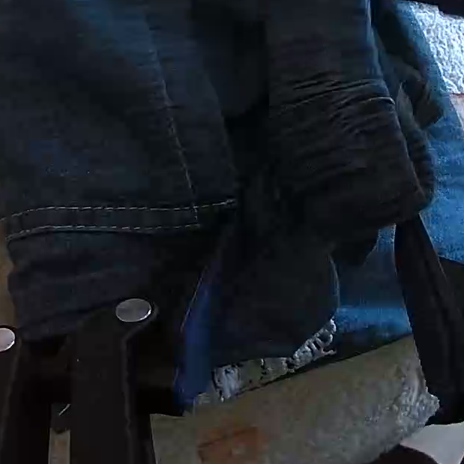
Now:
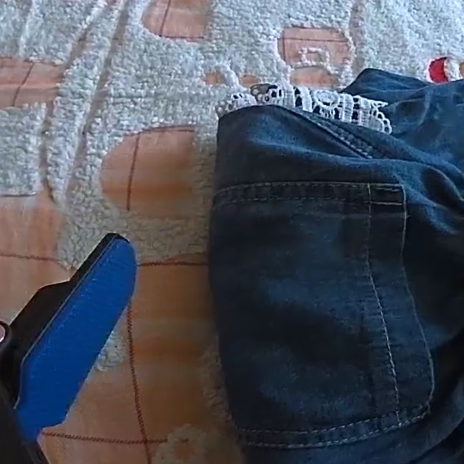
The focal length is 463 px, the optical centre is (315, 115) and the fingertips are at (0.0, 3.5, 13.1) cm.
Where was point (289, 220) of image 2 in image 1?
out of view
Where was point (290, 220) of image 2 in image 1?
out of view
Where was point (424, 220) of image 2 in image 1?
out of view
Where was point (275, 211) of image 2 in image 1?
out of view
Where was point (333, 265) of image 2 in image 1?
[101, 1]
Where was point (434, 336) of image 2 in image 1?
[227, 102]
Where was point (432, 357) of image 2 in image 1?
[226, 127]
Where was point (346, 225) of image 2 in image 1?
out of view
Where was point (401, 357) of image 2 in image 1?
[185, 122]
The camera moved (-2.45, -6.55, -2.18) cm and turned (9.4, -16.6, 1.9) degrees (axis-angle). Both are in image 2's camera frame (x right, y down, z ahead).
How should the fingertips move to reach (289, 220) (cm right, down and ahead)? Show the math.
In image 1: out of view, so can't triangulate
Depth ≈ 16.2 cm
Right of the camera = (x - centre x) * depth / focal length = (289 - 315) * 16.2 / 463 = -0.9 cm
Down from the camera = (y - centre y) * depth / focal length = (220 - 115) * 16.2 / 463 = 3.7 cm
From the fingertips = (right, down, depth) - fingertips = (-0.9, 3.7, 16.2) - (0.0, 3.5, 13.1) = (-0.9, 0.2, 3.1) cm
Between the fingers? no
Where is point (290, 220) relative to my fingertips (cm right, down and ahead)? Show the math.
In image 1: out of view, so can't triangulate
Depth ≈ 16.2 cm
Right of the camera = (x - centre x) * depth / focal length = (290 - 315) * 16.2 / 463 = -0.9 cm
Down from the camera = (y - centre y) * depth / focal length = (220 - 115) * 16.2 / 463 = 3.7 cm
From the fingertips = (right, down, depth) - fingertips = (-0.9, 3.7, 16.2) - (0.0, 3.5, 13.1) = (-0.9, 0.2, 3.1) cm
Between the fingers? no
